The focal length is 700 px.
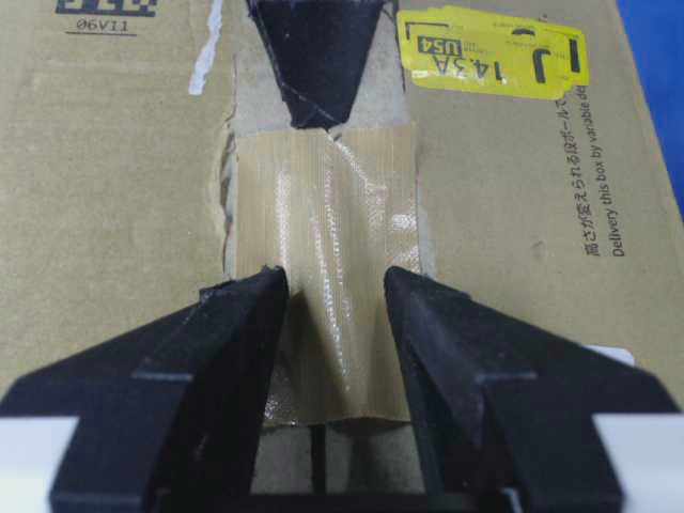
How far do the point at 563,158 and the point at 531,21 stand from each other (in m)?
0.051

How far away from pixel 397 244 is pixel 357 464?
0.183ft

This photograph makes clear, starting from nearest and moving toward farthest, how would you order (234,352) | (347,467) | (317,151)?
(234,352) → (347,467) → (317,151)

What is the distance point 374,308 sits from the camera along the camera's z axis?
17.1 cm

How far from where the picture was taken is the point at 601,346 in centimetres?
17.9

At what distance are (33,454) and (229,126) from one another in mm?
134

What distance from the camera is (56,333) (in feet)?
0.550

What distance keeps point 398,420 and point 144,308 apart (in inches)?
2.68

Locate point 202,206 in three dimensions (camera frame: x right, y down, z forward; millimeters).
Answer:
(-36, -16, 187)

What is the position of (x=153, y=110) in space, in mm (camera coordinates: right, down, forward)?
(-54, -45, 202)

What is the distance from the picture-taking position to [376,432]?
16.6 centimetres

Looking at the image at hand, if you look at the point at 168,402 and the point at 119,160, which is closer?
the point at 168,402

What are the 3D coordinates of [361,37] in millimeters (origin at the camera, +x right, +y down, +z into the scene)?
(7, -68, 207)

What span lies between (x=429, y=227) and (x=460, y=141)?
0.031 metres

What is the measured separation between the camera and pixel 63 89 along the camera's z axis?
8.00 inches

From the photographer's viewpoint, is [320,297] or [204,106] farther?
[204,106]

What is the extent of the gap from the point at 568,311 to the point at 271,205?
83 mm

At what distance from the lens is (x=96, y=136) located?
197mm

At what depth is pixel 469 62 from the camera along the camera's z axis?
0.210m

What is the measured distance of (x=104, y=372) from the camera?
0.326ft

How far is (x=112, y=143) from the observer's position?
196 millimetres

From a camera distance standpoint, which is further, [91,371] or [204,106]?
[204,106]

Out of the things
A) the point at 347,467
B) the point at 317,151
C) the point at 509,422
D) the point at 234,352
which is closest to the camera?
the point at 509,422
